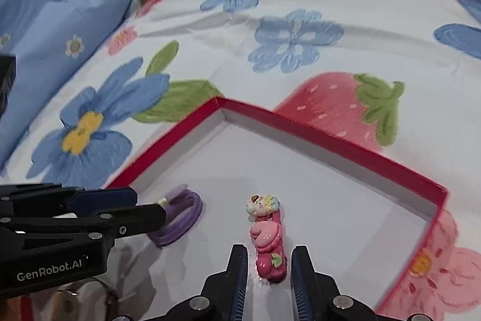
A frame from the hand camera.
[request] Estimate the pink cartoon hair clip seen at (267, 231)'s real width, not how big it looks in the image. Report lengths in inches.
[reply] 0.7 in
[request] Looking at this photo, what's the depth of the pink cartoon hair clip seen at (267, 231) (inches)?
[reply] 5.8 in
